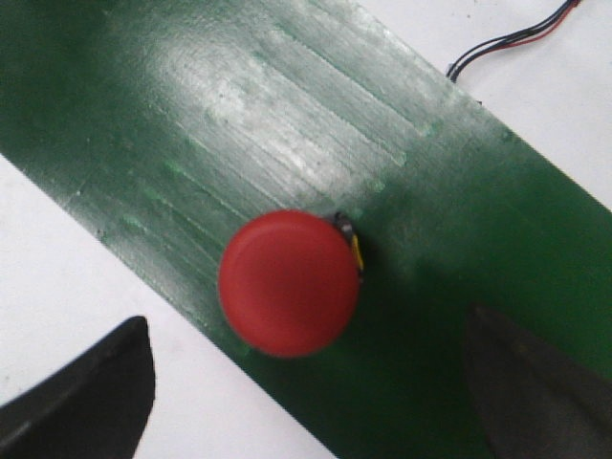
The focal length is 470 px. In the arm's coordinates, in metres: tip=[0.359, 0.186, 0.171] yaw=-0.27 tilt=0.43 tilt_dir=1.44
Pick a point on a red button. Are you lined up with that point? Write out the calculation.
Red button: pixel (288, 273)
Spot straight below the gripper: (313, 343)
Error right in the picture ≈ -0.006 m
Error up in the picture ≈ 0.018 m
Picture right, in the arm's axes = (cos(yaw), sin(yaw)) = (cos(-0.27), sin(-0.27)) = (0.964, -0.267)
Picture up, in the arm's axes = (-sin(yaw), cos(yaw)) = (0.267, 0.964)
Move = error right × picture right + error up × picture up = -0.006 × (0.964, -0.267) + 0.018 × (0.267, 0.964) = (-0.001, 0.019) m
Target = tip + move = (0.359, 0.186) + (-0.001, 0.019) = (0.358, 0.205) m
Distance to move = √((-0.001)² + 0.019²) = 0.019 m
Lined up (within 0.02 m)? 0.019 < 0.02, so yes
